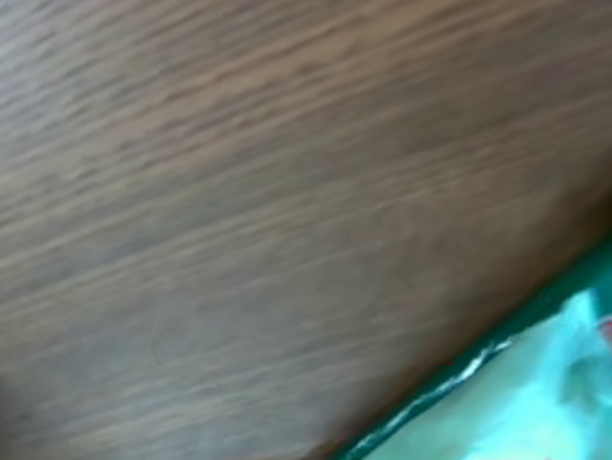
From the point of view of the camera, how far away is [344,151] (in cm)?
16.9

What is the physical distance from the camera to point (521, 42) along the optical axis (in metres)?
0.157

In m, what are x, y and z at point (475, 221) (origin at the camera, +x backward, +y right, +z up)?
(-0.174, 0.036, 0.002)

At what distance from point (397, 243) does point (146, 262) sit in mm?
59

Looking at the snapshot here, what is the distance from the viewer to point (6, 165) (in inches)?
6.98

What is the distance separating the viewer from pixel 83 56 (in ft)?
0.540

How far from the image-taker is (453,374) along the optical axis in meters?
0.185

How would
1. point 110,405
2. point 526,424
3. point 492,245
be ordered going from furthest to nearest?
point 110,405
point 492,245
point 526,424

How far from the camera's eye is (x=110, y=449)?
0.696 feet

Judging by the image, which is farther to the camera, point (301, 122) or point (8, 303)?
point (8, 303)

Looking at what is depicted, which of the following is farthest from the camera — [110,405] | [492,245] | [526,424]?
[110,405]

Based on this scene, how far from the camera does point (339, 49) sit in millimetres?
160

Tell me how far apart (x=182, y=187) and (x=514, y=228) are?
0.073 m

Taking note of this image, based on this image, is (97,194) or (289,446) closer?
(97,194)

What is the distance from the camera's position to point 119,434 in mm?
209

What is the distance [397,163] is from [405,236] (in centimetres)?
1.7

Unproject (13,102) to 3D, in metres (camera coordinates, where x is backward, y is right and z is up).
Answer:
(-0.171, -0.066, 0.029)

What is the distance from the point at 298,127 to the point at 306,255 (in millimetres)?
30

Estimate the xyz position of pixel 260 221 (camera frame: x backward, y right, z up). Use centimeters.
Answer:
(-17.8, -1.1, 0.2)

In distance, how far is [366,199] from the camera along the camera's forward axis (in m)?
0.174

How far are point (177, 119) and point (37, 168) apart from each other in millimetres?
36

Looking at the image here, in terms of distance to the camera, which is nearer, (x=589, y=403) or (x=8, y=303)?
(x=589, y=403)

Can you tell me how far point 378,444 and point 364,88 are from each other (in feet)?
0.279
